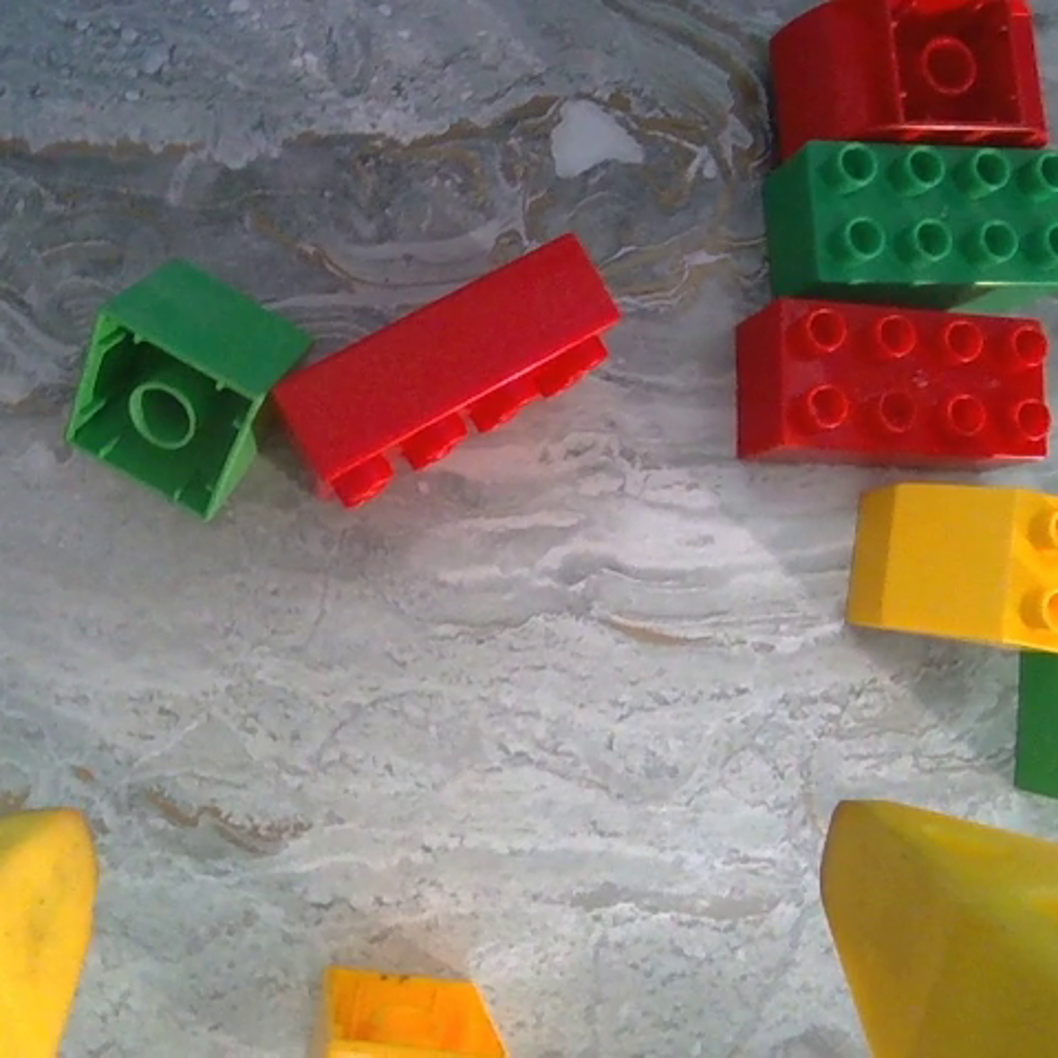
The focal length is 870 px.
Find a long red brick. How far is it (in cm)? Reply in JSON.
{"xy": [444, 371], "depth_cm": 15.4}
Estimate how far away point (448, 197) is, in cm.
19.1
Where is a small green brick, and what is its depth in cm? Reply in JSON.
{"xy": [179, 386], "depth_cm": 15.5}
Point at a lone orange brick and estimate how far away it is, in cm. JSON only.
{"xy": [411, 1019], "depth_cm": 15.7}
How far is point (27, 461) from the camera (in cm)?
17.2
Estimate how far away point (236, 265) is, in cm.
18.2
